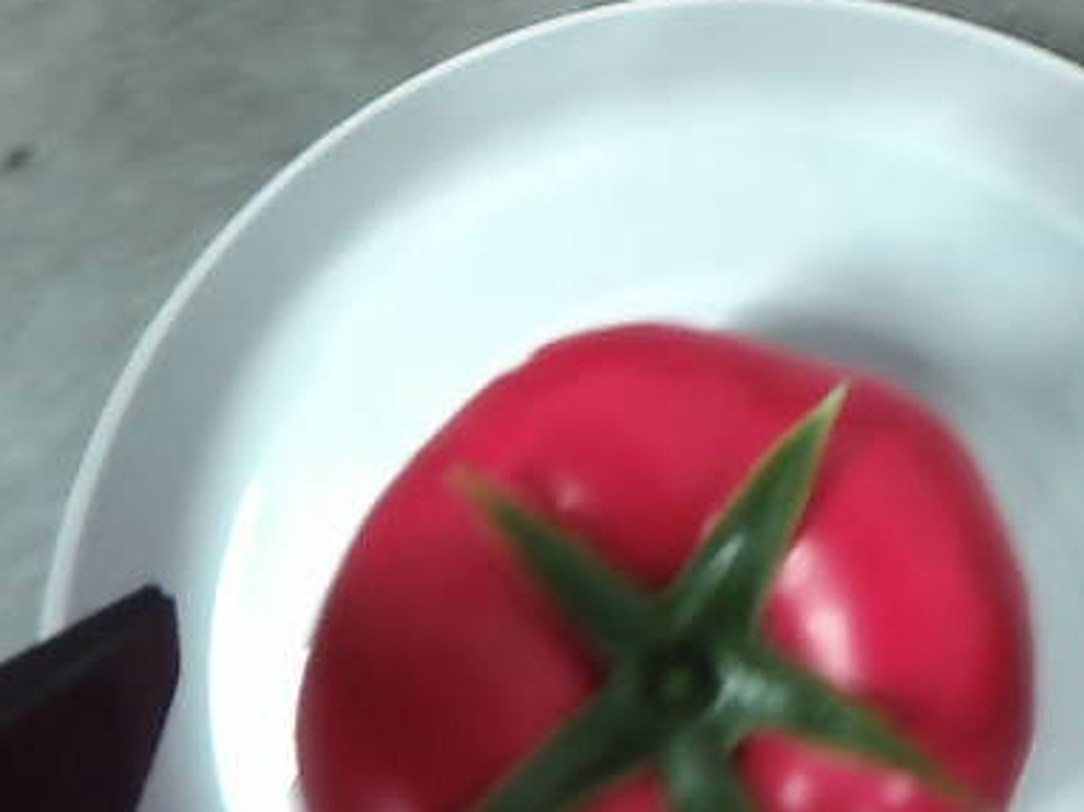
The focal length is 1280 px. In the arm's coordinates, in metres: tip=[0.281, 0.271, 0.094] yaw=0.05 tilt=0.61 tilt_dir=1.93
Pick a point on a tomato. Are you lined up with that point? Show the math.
Tomato: pixel (597, 776)
Spot straight below the gripper: (657, 624)
Offset right in the picture ≈ -0.004 m
Offset up in the picture ≈ -0.014 m
Picture right, in the arm's axes = (cos(yaw), sin(yaw)) = (cos(0.05), sin(0.05)) = (0.999, 0.050)
Picture up, in the arm's axes = (-sin(yaw), cos(yaw)) = (-0.050, 0.999)
Move = offset right * picture right + offset up * picture up = -0.004 * (0.999, 0.050) + (-0.014) * (-0.050, 0.999) = (-0.003, -0.014) m
Target = tip + move = (0.281, 0.271) + (-0.003, -0.014) = (0.278, 0.257) m
Distance to move = sqrt((-0.003)^2 + (-0.014)^2) = 0.014 m
Lined up (within 0.02 m)? 0.014 < 0.02, so yes
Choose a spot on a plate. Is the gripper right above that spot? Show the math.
Plate: pixel (892, 191)
Spot straight below the gripper: (657, 624)
Offset right in the picture ≈ 0.023 m
Offset up in the picture ≈ 0.058 m
Picture right, in the arm's axes = (cos(yaw), sin(yaw)) = (cos(0.05), sin(0.05)) = (0.999, 0.050)
Picture up, in the arm's axes = (-sin(yaw), cos(yaw)) = (-0.050, 0.999)
Move = offset right * picture right + offset up * picture up = 0.023 * (0.999, 0.050) + 0.058 * (-0.050, 0.999) = (0.020, 0.059) m
Target = tip + move = (0.281, 0.271) + (0.020, 0.059) = (0.301, 0.330) m
Distance to move = sqrt(0.020^2 + 0.059^2) = 0.062 m
Lined up (within 0.02 m)? 0.062 >= 0.02, so no
